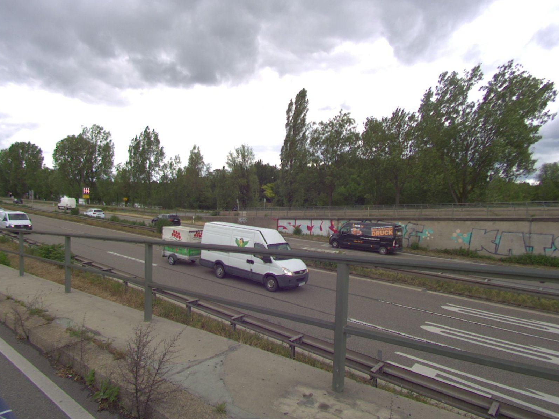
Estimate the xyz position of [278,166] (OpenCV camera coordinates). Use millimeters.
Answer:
(-202, -6909, 58211)

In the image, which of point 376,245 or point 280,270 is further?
point 376,245

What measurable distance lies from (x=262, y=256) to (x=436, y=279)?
8730 mm

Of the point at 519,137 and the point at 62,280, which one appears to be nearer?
the point at 62,280

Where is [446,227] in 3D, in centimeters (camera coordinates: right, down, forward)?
(1429, 152, 3125)

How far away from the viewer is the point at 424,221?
3232cm

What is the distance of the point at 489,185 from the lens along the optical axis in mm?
38766

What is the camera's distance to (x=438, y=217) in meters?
31.5

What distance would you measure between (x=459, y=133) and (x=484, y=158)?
3.94m

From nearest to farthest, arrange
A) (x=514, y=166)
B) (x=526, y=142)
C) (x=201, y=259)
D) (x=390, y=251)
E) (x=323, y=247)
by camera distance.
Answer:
(x=201, y=259), (x=390, y=251), (x=323, y=247), (x=526, y=142), (x=514, y=166)

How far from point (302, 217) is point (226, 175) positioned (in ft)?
86.1

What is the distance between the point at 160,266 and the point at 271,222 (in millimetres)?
24177

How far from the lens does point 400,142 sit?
41806mm

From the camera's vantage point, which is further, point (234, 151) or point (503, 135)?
point (234, 151)

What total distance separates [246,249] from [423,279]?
9196mm

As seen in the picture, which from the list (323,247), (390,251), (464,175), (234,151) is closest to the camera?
(390,251)

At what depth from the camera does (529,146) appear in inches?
1460

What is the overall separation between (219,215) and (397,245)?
35924 millimetres

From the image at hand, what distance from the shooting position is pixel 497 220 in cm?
2909

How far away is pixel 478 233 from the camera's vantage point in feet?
98.1

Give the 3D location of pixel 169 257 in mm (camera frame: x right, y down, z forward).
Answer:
(-6490, 2734, 20127)

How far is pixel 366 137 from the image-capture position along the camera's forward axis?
45.3 metres

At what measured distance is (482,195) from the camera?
144ft
